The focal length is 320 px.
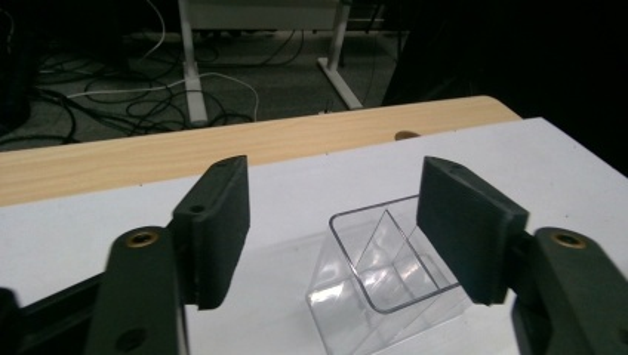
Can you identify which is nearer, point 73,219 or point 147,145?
point 73,219

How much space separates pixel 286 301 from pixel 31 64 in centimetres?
161.8

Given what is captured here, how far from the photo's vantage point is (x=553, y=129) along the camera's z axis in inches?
19.77

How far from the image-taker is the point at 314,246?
0.962ft

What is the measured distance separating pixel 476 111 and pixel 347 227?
453mm

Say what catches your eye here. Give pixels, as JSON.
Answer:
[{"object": "box", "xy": [384, 281]}]

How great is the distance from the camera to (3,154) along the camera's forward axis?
33.8 cm

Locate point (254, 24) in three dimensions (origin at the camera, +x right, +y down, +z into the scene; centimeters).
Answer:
(-27.7, -70.9, 147.7)

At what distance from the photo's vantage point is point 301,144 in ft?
1.368

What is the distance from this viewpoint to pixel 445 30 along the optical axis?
3.778 feet

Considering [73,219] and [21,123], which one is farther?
[21,123]

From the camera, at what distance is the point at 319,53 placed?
2014 mm

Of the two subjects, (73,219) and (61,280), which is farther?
(73,219)

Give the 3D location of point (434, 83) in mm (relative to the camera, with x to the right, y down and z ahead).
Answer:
(477, -374, 1269)

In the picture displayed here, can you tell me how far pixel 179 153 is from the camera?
0.376 m

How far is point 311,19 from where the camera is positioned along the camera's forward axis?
1.577 m

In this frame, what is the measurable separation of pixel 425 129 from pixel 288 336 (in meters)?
0.367

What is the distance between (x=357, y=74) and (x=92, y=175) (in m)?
1.707
